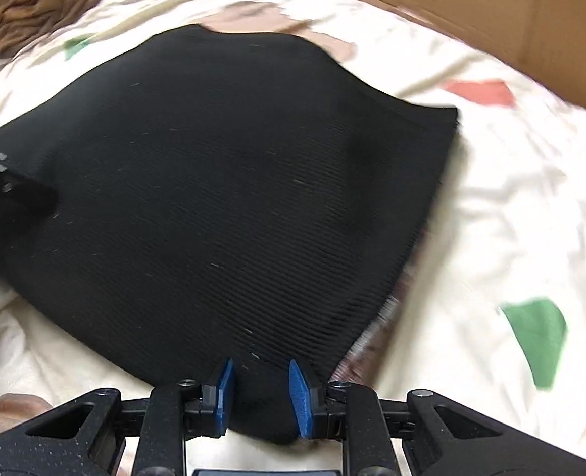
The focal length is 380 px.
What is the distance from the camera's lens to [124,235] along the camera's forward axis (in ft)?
0.602

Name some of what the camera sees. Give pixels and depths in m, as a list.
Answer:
- crumpled brown fabric (32, 2): 0.405 m

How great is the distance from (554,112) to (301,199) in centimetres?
29.5

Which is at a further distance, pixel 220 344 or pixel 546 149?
pixel 546 149

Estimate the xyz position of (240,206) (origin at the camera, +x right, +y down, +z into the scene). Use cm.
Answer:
(-2.6, -1.6, 18.8)

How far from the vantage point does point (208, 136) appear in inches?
8.45

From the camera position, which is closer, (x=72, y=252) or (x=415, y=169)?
(x=72, y=252)

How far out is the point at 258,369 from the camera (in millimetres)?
149

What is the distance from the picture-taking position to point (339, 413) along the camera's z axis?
0.289 ft

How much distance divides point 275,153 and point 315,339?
0.343 feet

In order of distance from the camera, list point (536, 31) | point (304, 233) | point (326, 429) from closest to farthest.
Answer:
point (326, 429) → point (304, 233) → point (536, 31)

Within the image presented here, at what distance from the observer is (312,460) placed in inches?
5.50

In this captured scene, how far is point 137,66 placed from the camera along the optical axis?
0.891ft

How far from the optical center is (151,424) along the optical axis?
0.226 feet

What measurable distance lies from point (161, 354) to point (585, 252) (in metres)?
0.266

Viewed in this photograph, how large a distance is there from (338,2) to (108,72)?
1.005 feet

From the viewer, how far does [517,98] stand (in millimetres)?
300

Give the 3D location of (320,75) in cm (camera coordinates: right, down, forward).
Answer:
(2.0, -11.3, 24.4)
